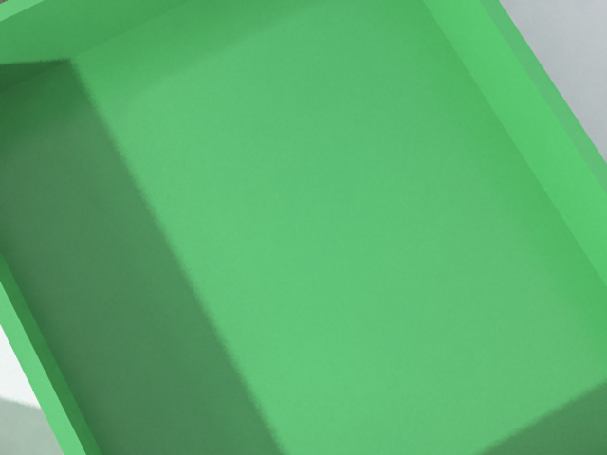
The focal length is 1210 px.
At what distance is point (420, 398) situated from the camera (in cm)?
42.6

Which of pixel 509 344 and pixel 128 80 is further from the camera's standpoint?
pixel 128 80

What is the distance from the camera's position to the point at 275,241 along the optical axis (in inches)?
17.40

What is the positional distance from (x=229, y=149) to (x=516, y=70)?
0.11 m

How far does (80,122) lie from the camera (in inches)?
17.91

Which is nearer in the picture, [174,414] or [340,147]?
[174,414]

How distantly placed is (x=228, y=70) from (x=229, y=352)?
109 millimetres

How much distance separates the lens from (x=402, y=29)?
0.47m

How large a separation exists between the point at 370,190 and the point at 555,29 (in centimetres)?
9.9

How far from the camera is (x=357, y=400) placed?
0.43m

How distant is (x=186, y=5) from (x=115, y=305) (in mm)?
121

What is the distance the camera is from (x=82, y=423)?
0.41 m

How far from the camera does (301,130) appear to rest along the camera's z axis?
0.46 m

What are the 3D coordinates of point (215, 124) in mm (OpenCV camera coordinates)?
(-33, -39, 455)

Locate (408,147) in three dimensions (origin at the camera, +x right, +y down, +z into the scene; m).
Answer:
(0.039, -0.030, 0.453)

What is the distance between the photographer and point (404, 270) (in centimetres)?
43.9

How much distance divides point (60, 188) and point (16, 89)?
44 millimetres

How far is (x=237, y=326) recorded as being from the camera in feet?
1.42

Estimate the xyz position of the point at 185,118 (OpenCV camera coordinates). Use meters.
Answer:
(-0.044, -0.041, 0.456)

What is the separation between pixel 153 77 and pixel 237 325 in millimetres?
102
